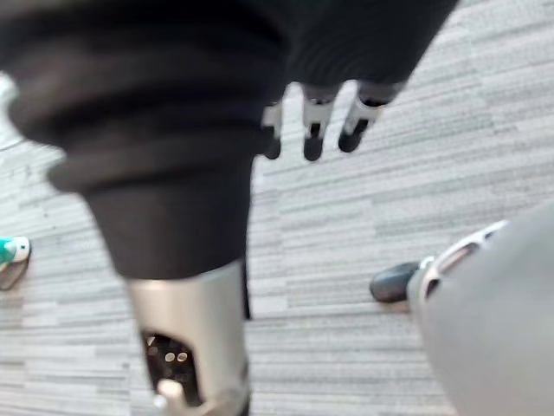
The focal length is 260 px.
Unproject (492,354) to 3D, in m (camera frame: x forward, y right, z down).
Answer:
(0.143, 0.126, 0.077)

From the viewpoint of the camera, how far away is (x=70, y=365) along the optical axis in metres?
0.781

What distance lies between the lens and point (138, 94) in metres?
0.059

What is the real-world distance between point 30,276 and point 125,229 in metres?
1.168

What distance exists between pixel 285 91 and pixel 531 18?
0.829 metres

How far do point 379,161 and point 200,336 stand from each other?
60.5cm

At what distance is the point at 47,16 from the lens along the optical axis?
0.053 meters

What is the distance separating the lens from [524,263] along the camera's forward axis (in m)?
0.112

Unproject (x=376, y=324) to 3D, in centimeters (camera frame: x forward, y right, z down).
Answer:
(54.2, 22.4, 22.4)

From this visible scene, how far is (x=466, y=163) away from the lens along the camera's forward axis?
1.745 ft

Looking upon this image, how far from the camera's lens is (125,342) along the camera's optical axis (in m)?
0.728

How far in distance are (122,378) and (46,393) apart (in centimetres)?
32.6

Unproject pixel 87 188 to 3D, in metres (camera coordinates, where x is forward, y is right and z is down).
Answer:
(0.067, -0.046, -0.007)

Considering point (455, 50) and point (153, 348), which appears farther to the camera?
point (455, 50)

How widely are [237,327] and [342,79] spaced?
8.6 cm

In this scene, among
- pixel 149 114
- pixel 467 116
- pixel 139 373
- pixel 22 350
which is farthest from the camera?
pixel 22 350

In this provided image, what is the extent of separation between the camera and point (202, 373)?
8.1cm

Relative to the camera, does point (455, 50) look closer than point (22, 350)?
Yes

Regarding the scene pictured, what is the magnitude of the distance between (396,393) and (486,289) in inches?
19.91

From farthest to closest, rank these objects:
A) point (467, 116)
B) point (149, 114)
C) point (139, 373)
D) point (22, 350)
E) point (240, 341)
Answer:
point (22, 350), point (139, 373), point (467, 116), point (240, 341), point (149, 114)

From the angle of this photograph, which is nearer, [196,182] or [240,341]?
[196,182]

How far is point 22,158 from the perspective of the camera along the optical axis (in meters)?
1.035

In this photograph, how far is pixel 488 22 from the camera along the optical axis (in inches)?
22.02
